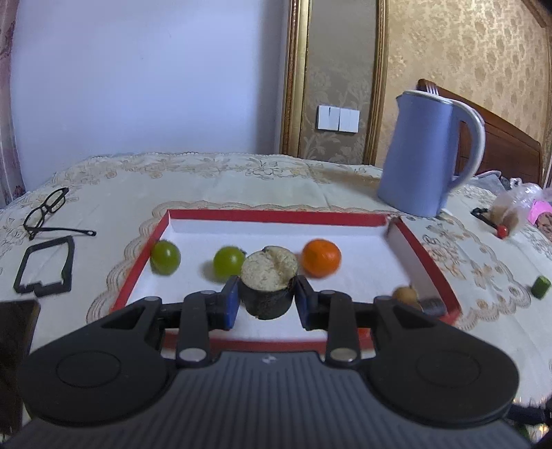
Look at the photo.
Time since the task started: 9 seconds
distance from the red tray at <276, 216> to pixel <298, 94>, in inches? 25.6
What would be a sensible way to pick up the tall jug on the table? Hold it by its handle
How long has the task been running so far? 9 seconds
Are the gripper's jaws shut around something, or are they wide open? Closed on an object
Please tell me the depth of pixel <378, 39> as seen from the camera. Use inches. 29.7
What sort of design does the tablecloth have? It has a floral pattern with lacy, scalloped-looking borders on a pale background.
